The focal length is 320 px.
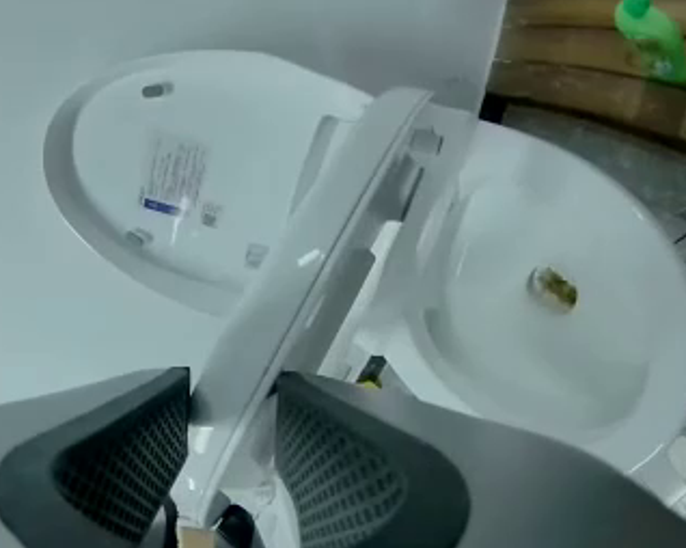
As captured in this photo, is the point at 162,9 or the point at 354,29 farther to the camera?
the point at 354,29

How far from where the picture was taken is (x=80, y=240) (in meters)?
0.48

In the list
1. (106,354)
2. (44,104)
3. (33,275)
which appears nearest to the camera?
(44,104)

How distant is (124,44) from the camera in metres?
0.35

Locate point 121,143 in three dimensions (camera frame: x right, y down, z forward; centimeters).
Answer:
(-33.4, -19.9, 39.6)

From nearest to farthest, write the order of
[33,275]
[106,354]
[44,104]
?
1. [44,104]
2. [33,275]
3. [106,354]

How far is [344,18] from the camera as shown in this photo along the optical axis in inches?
19.54

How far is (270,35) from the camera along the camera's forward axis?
45.6 cm

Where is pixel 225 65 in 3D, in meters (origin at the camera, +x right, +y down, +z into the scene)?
(-0.145, -0.280, 0.362)

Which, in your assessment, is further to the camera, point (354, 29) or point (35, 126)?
point (354, 29)

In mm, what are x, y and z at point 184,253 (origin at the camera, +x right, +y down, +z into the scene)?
(-269, -30, 513)

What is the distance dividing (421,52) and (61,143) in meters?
0.72

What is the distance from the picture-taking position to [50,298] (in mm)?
515

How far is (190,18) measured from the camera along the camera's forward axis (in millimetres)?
381

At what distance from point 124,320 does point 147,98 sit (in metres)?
0.49

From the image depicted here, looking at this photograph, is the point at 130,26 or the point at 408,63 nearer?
the point at 130,26

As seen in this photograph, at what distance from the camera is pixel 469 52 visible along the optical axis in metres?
0.65

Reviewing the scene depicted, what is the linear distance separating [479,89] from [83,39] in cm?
82.8

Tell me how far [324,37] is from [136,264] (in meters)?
0.54

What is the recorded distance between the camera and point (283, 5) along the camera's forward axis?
43.8cm

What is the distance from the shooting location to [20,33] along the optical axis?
9.90 inches

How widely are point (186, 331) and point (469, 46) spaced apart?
36.49 inches

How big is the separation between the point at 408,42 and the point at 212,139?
45.2cm
